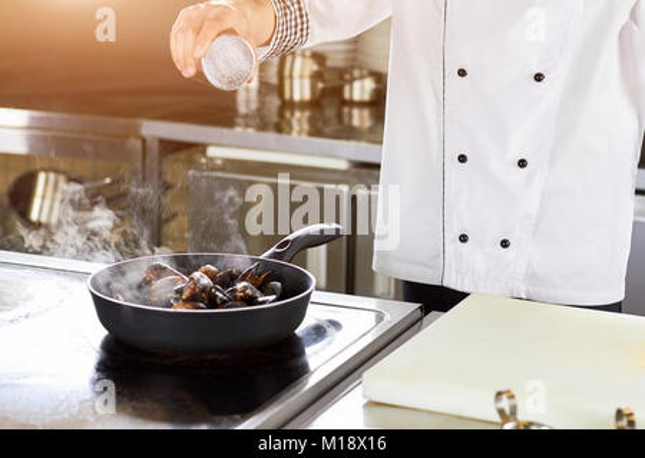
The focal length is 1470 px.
How far back from the lens is the salt shaker at <228, 62> in cm? Answer in JSON.
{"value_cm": 187}
For this image, is the camera closer to the spot at pixel <394, 171> or not, when compared with the cooked mussel shell at <159, 272>? Answer in JSON.
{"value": false}
The spot at pixel <432, 37> is it farther from camera than the black frying pan at <211, 319>? Answer in JSON.
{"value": true}
In the actual world, the cooked mussel shell at <159, 272> is how far from the black frying pan at <211, 319> in cm? Answer in JSON.
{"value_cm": 18}
Along the viewing direction, how far away is the spot at pixel <171, 388> in cm? Answer in JSON.
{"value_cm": 162}
